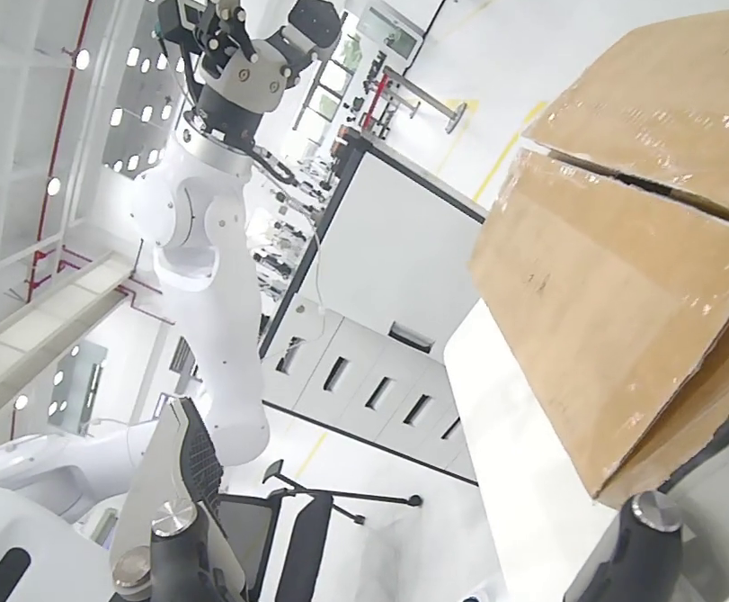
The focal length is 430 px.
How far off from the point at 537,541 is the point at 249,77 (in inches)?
19.90

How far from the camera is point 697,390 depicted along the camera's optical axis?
0.159m

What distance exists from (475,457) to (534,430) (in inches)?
4.38

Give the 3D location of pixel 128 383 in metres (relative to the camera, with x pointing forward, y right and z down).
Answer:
(5.562, -2.931, 1.089)

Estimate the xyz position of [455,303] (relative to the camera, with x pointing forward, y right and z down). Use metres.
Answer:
(1.110, 0.228, 0.024)

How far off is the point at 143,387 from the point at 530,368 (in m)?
6.167

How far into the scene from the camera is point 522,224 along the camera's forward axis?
0.356 m

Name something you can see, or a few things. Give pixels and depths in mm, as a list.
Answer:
- white cabinet [379, 375]: 1173 mm
- folding chair [307, 538]: 1523 mm
- box [649, 261]: 204 mm

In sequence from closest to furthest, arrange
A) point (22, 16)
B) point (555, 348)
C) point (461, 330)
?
point (555, 348), point (461, 330), point (22, 16)

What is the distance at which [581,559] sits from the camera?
0.332m

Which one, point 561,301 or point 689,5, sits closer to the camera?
point 561,301

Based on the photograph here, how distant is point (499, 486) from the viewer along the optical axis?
0.476 meters

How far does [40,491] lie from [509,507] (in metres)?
0.579

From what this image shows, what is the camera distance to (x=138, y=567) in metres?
0.086

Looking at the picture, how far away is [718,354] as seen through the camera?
0.157 meters

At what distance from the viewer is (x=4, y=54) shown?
3.890 metres

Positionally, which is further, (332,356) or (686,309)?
(332,356)

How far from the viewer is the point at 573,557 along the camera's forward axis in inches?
13.38
